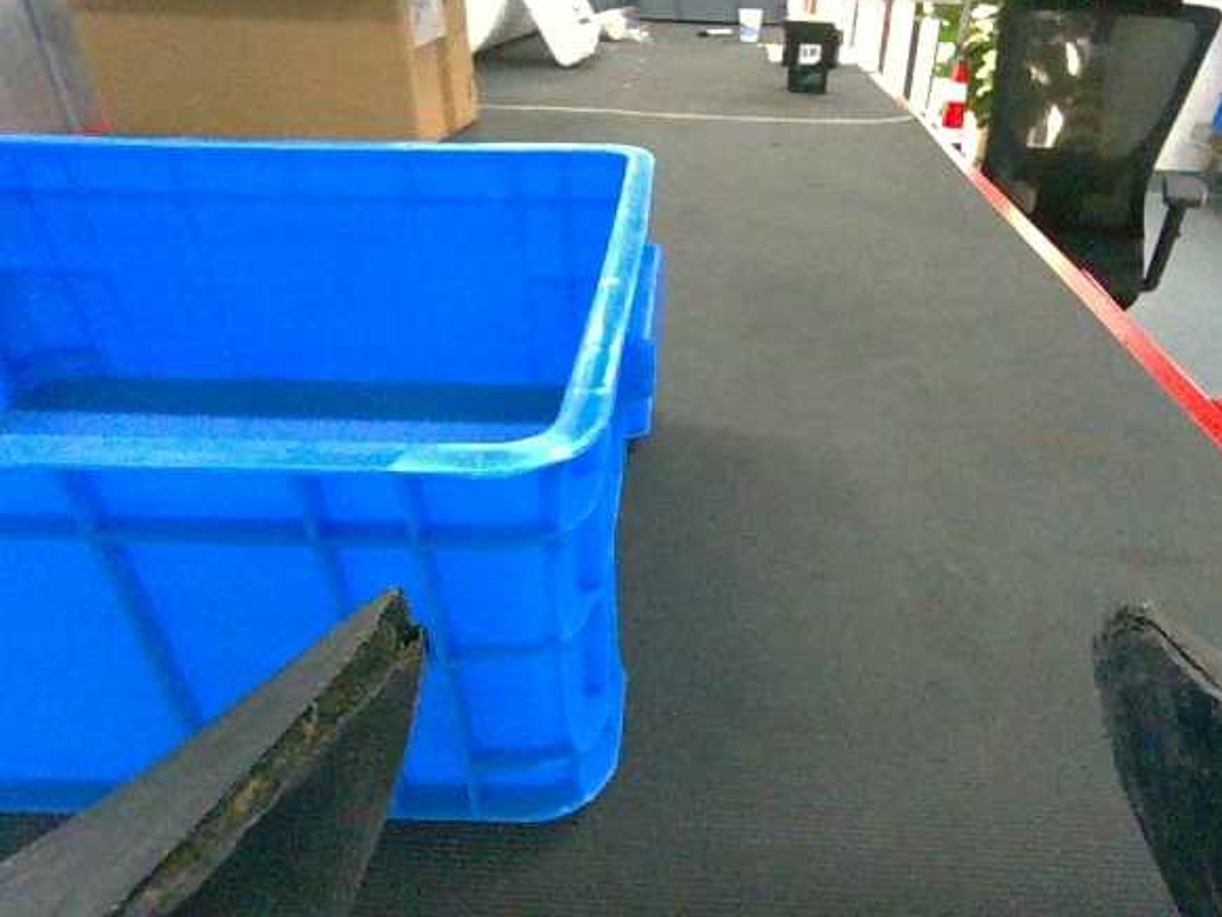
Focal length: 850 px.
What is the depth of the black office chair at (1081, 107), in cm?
208.1
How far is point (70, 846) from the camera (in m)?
0.06
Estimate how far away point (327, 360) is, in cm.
54.4
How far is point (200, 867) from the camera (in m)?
0.06
